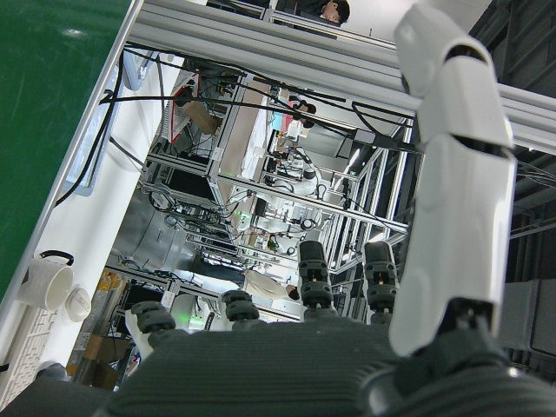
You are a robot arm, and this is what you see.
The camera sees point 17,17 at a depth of 22 centimetres.
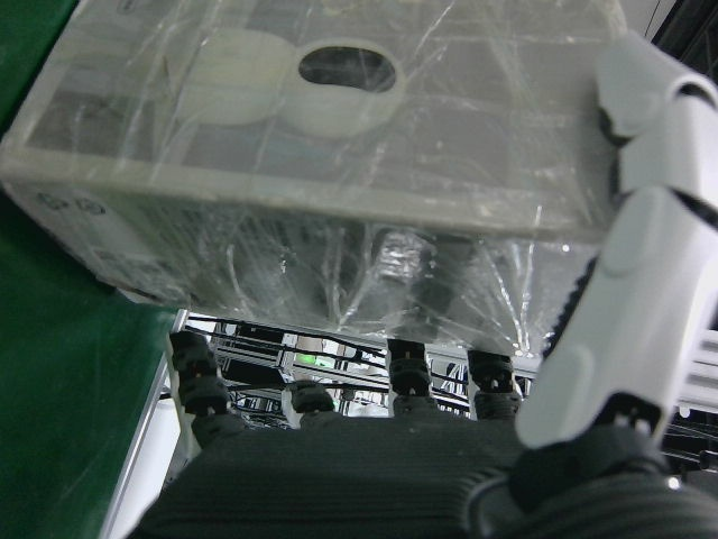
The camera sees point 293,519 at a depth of 8 centimetres.
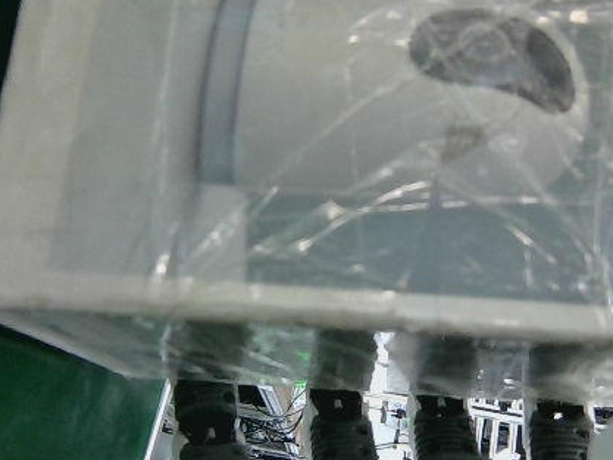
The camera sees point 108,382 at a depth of 18 centimetres.
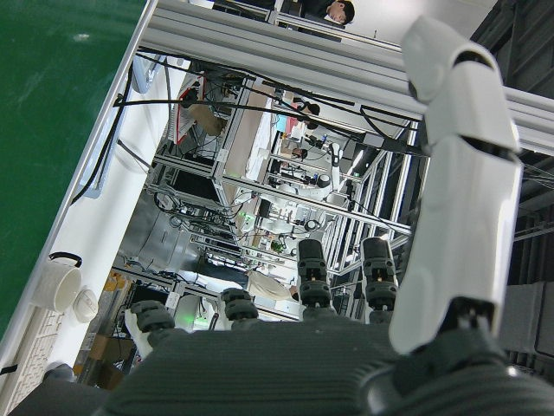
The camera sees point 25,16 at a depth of 22 centimetres.
